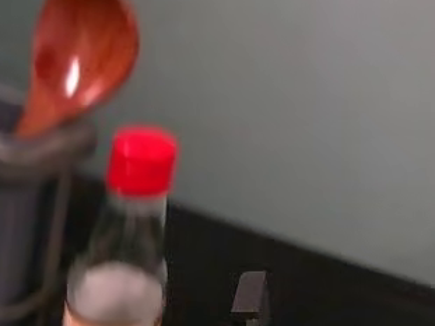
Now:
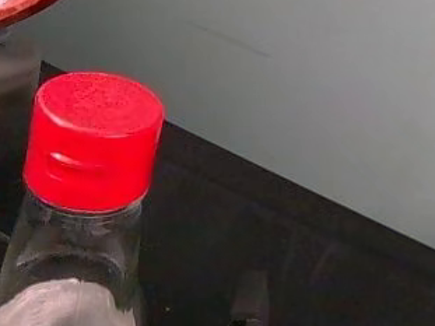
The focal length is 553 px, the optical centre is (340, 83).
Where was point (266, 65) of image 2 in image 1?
[229, 146]
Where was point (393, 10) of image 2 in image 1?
[330, 88]
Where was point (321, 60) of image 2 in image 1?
[275, 137]
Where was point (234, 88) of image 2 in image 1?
[202, 170]
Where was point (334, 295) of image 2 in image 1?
[295, 304]
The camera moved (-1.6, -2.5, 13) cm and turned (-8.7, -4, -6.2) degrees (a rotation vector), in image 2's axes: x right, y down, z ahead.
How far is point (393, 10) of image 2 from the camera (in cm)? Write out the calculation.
Match in image 1: (330, 88)
Lens distortion: small
Without the rotation = (330, 88) rotated by (8.7, 4, 6.2) degrees = (373, 5)
Disparity in x = 373 - 393 = -20 px
Pixels from centre = 373 - 340 = 33 px
Depth = (focal length · move right - pixels from centre · move ahead) / disparity = (553 · (-1.6) - 33 · 13) / (-20) = (-884.8 - 429) / (-20) = -1313.8 / (-20) = 65.7 cm
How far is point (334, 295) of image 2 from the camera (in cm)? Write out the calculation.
Match in image 1: (295, 304)
Lens distortion: small
Without the rotation = (295, 304) rotated by (8.7, 4, 6.2) degrees = (317, 207)
Disparity in y = 207 - 295 = -88 px
Pixels from centre = 207 - 83 = 124 px
Depth = (focal length · move down - pixels from centre · move ahead) / disparity = (553 · (-2.5) - 124 · 13) / (-88) = (-1382.5 - 1612) / (-88) = -2994.5 / (-88) = 34.0 cm
